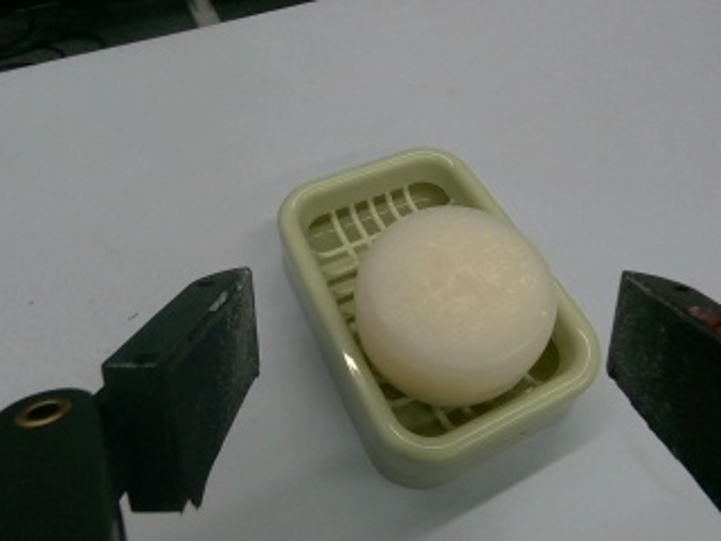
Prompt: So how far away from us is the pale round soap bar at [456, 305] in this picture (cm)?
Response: ~14.9 centimetres

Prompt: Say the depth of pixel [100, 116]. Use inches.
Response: ~10.5 inches

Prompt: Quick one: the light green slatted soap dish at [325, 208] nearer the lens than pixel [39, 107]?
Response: yes

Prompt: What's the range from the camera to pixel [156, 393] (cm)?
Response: ~6.5 centimetres

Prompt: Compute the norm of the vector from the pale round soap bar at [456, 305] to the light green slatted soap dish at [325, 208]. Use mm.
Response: ~80 millimetres

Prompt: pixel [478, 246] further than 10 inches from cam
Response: no

